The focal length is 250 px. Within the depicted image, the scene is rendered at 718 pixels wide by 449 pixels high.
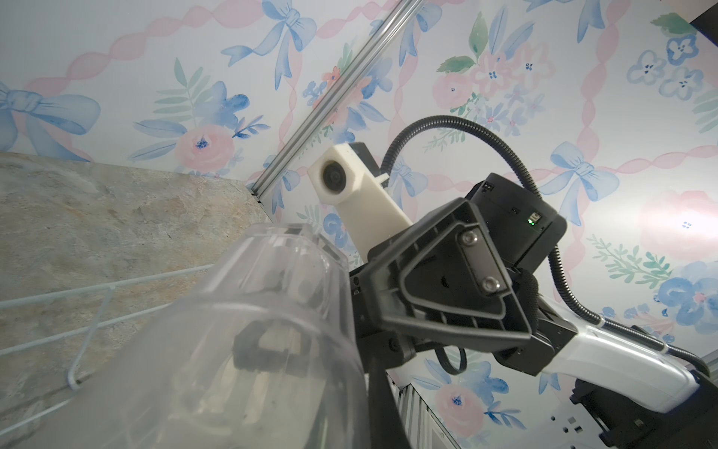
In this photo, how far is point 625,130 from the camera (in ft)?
1.75

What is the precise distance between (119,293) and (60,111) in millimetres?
252

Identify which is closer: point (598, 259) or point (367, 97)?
point (598, 259)

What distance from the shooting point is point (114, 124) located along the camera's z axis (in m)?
0.41

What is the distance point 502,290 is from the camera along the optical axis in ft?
0.37

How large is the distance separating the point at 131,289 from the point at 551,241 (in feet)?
1.56

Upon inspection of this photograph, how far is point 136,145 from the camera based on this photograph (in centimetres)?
45.3

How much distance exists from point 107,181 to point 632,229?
102.2cm

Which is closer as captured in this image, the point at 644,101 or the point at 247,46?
the point at 247,46

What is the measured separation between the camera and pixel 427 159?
674 mm

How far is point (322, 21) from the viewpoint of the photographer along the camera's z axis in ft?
1.74

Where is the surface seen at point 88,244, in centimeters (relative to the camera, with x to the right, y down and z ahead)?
(-35.4, 1.7, 33.5)

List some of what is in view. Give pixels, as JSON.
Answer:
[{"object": "clear glass", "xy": [249, 334]}]

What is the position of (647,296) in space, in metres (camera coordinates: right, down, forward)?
(0.637, 0.133, 0.541)

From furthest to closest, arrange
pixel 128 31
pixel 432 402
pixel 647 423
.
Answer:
pixel 432 402 → pixel 128 31 → pixel 647 423

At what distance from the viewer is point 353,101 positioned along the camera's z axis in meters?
0.72

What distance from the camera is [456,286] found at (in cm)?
11.9

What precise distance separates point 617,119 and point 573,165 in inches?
4.38
